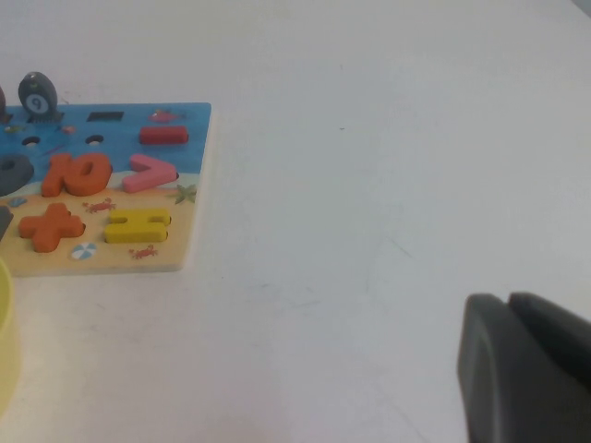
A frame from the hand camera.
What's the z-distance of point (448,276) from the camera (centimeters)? ~30.4 cm
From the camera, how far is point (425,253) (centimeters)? ~31.9 cm
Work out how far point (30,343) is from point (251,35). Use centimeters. ~38.1 cm
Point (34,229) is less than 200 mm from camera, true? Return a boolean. false
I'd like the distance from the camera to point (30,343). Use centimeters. ~29.2 cm
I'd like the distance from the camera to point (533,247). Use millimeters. ~317 mm
